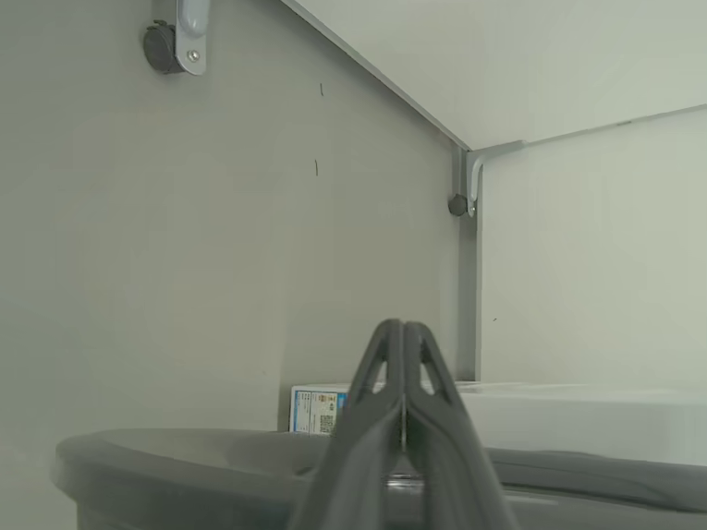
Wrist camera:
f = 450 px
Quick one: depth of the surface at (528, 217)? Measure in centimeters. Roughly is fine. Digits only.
107
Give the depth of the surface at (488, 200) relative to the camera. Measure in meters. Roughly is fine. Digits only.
1.14
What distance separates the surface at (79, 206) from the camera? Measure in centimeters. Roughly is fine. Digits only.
50
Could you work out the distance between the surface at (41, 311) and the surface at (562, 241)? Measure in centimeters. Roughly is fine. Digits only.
97
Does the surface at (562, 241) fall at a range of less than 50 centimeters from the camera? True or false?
False
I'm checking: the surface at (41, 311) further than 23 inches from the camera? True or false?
False
